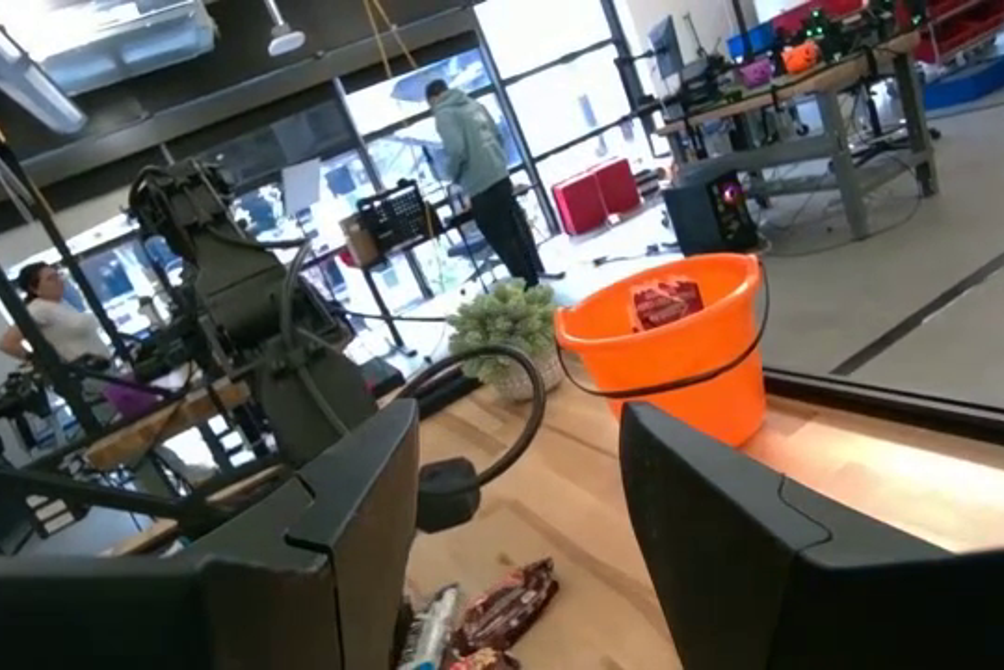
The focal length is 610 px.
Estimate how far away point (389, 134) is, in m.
4.66
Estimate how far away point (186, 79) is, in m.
4.28
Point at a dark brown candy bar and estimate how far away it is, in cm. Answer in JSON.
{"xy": [502, 613], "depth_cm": 39.7}
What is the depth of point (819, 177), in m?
3.44
